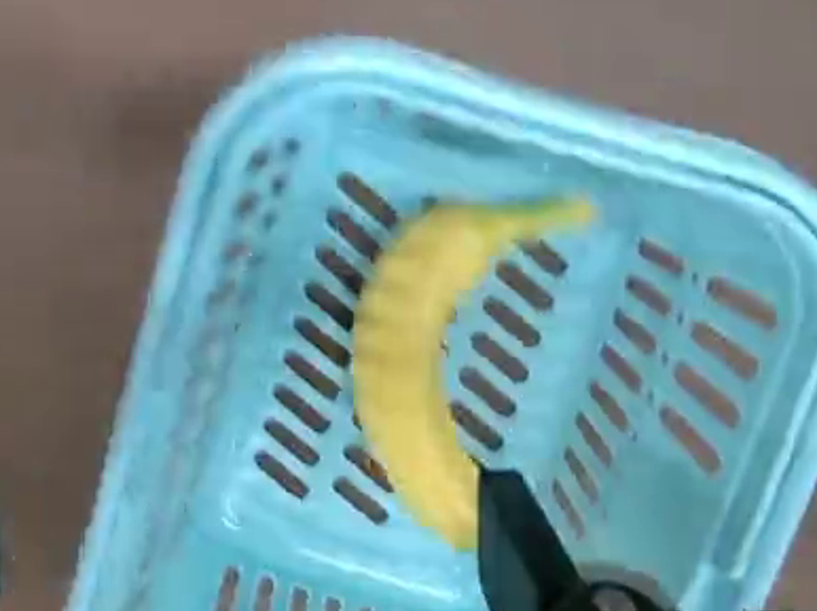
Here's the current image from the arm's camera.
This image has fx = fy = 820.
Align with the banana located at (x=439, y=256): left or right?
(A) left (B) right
(B)
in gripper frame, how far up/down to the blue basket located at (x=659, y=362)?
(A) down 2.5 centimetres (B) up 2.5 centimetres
(A)
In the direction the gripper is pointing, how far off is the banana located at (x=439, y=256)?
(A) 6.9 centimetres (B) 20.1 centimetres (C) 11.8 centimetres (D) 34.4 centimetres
(B)
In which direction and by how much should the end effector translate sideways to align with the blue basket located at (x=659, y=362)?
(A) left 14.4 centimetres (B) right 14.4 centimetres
(B)
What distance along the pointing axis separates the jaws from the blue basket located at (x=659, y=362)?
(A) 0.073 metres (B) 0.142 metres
(B)
